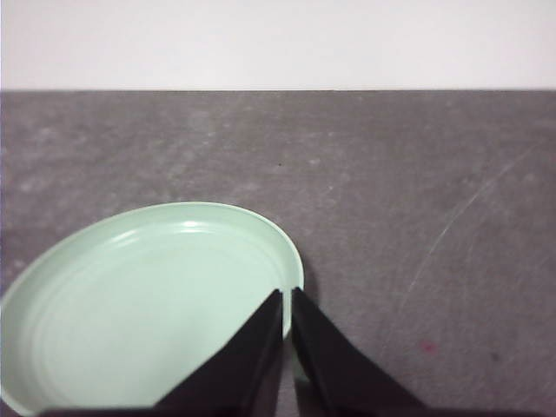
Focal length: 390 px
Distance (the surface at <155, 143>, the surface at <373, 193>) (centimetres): 30
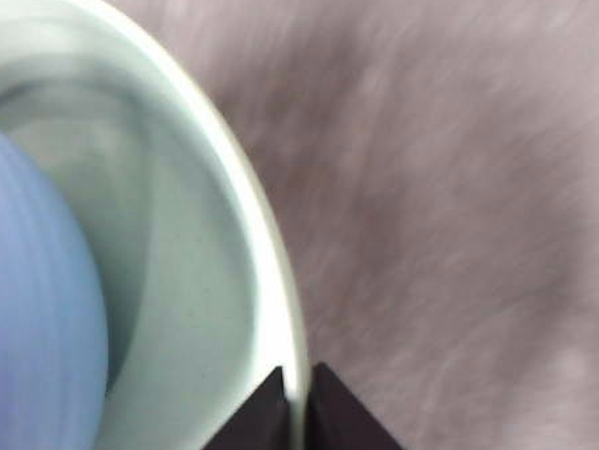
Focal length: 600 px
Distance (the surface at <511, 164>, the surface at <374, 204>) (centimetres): 5
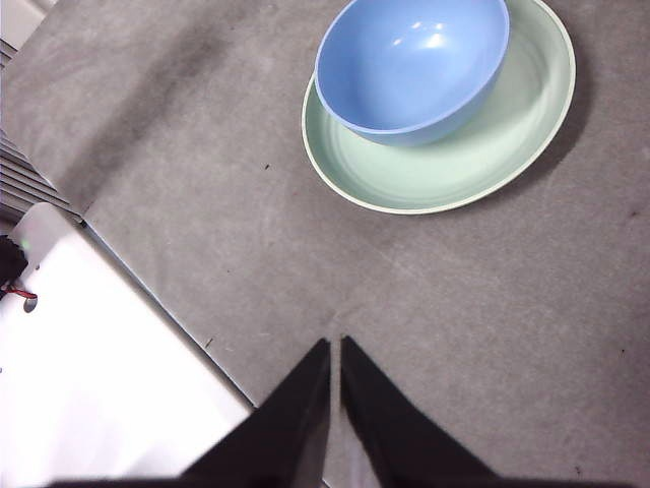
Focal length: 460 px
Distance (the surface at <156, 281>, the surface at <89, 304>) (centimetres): 8
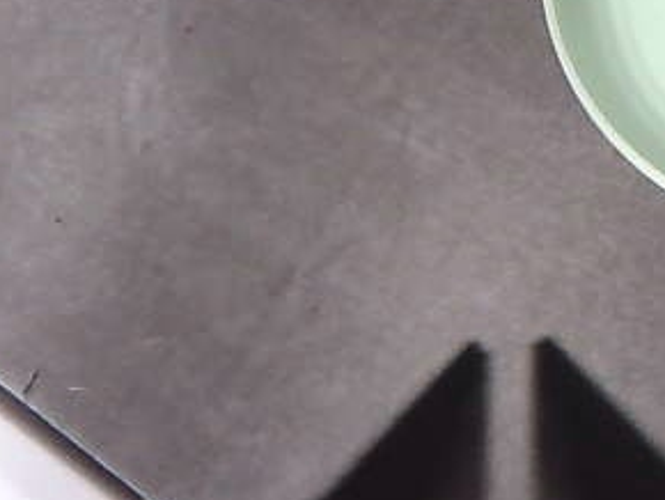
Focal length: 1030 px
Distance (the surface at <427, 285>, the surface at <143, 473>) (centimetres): 12
